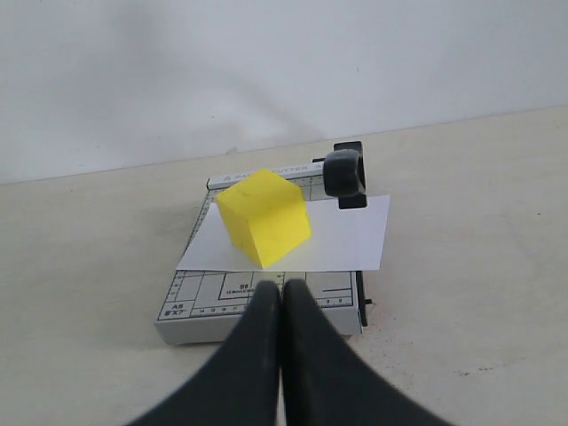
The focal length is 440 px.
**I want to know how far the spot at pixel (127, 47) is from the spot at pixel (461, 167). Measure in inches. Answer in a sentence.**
Going straight from the spot at pixel (127, 47) to the spot at pixel (461, 167) covers 18.9 inches.

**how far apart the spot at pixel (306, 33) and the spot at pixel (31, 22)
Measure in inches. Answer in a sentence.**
Measured in 3D, the distance from the spot at pixel (306, 33) to the spot at pixel (31, 22) is 15.1 inches.

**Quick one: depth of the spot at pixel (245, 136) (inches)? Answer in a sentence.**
The depth of the spot at pixel (245, 136) is 27.3 inches.

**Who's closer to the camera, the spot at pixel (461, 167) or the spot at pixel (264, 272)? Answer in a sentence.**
Of the spot at pixel (461, 167) and the spot at pixel (264, 272), the camera is closer to the spot at pixel (264, 272).

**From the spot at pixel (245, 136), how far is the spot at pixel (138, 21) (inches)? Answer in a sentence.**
The 3D distance between the spot at pixel (245, 136) and the spot at pixel (138, 21) comes to 8.6 inches.

